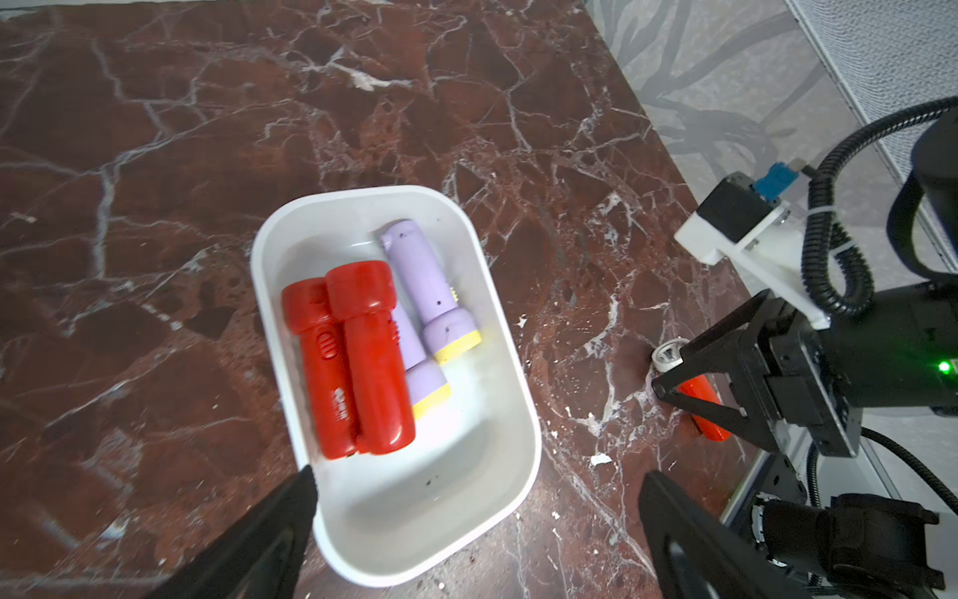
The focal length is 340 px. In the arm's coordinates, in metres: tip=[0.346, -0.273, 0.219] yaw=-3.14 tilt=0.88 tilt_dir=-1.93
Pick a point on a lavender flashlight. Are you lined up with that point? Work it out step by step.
Lavender flashlight: pixel (450, 331)
Spot straight below the gripper: (390, 451)
Offset right in the image ≈ 0.043 m
Offset up in the image ≈ 0.083 m
Image right, in the arm's axes = (cos(yaw), sin(yaw)) = (cos(-3.14), sin(-3.14)) = (-1.000, -0.002)
Image up, in the arm's axes = (-sin(yaw), cos(yaw)) = (0.002, -1.000)
Move = offset right × image right + offset up × image up = 0.043 × (-1.000, -0.002) + 0.083 × (0.002, -1.000) = (-0.043, -0.083) m
Goal = tip + move = (0.346, -0.273) + (-0.043, -0.083) = (0.303, -0.356) m
Distance to move = √((-0.043)² + (-0.083)²) = 0.093 m
Lined up (within 0.02 m)? 0.093 ≥ 0.02, so no
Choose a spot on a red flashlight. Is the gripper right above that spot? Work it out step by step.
Red flashlight: pixel (360, 288)
Spot straight below the gripper: (390, 451)
Offset right in the image ≈ -0.031 m
Offset up in the image ≈ 0.097 m
Image right, in the arm's axes = (cos(yaw), sin(yaw)) = (cos(-3.14), sin(-3.14)) = (-1.000, -0.002)
Image up, in the arm's axes = (-sin(yaw), cos(yaw)) = (0.002, -1.000)
Move = offset right × image right + offset up × image up = -0.031 × (-1.000, -0.002) + 0.097 × (0.002, -1.000) = (0.031, -0.097) m
Goal = tip + move = (0.346, -0.273) + (0.031, -0.097) = (0.377, -0.370) m
Distance to move = √(0.031² + (-0.097)²) = 0.102 m
Lined up (within 0.02 m)? 0.102 ≥ 0.02, so no
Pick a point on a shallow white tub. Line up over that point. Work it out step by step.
Shallow white tub: pixel (407, 504)
Spot straight below the gripper: (390, 451)
Offset right in the image ≈ 0.027 m
Offset up in the image ≈ -0.041 m
Image right, in the arm's axes = (cos(yaw), sin(yaw)) = (cos(-3.14), sin(-3.14)) = (-1.000, -0.002)
Image up, in the arm's axes = (-sin(yaw), cos(yaw)) = (0.002, -1.000)
Move = offset right × image right + offset up × image up = 0.027 × (-1.000, -0.002) + (-0.041) × (0.002, -1.000) = (-0.027, 0.041) m
Goal = tip + move = (0.346, -0.273) + (-0.027, 0.041) = (0.319, -0.232) m
Distance to move = √((-0.027)² + 0.041²) = 0.049 m
Lined up before the move (within 0.02 m)? 0.049 ≥ 0.02, so no
